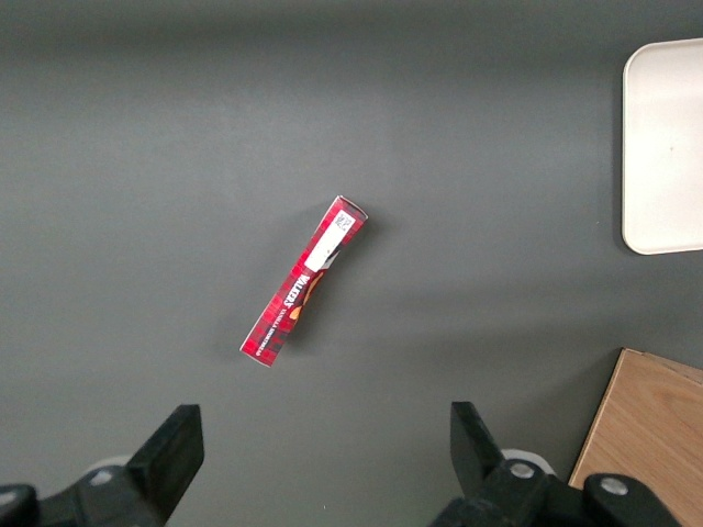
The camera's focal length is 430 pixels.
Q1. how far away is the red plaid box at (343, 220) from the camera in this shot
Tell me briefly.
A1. Roughly 47.4 centimetres.

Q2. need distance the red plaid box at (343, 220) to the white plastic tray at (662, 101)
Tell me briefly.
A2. Somewhere around 43.9 centimetres.

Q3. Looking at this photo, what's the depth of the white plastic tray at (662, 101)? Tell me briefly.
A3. It's about 53.8 centimetres away.

